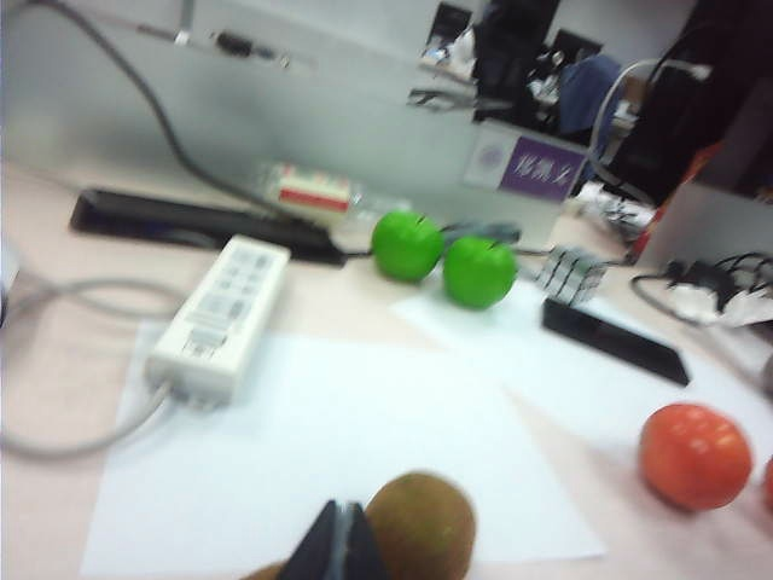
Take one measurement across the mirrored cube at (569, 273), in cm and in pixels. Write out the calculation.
True size ~ 7.3 cm
Opposite edges: (546, 262), (596, 287)
Size in the image = sqrt((596 - 546)**2 + (287 - 262)**2) = 56 px
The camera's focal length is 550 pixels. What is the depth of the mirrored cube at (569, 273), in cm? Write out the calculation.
Depth = focal length * true size / size in the image = 550 * 7.3 / 56 = 71.7 cm
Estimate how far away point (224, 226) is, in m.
0.573
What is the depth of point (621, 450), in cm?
46.2
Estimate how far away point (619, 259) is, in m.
0.976
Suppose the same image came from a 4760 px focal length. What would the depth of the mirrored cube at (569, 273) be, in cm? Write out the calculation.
Depth = focal length * true size / size in the image = 4760 * 7.3 / 56 = 620.5 cm
